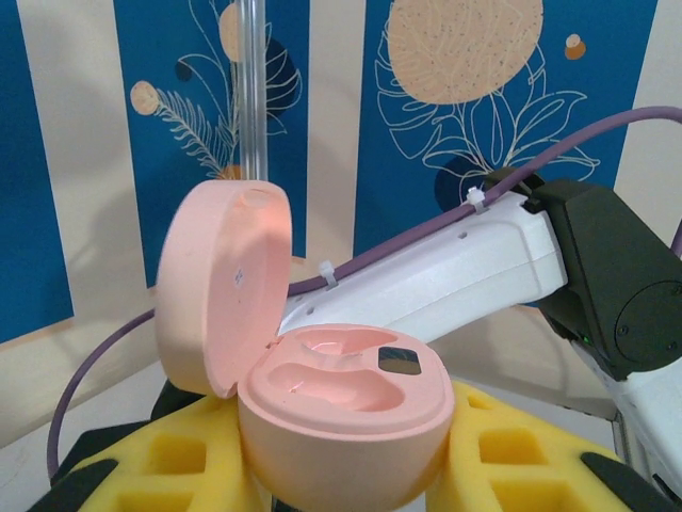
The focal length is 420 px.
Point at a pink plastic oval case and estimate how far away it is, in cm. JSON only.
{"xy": [309, 437], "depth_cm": 6.0}
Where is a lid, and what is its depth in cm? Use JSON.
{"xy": [245, 303], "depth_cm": 8.9}
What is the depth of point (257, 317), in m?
0.095
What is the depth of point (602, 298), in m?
0.214
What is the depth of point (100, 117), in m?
0.600
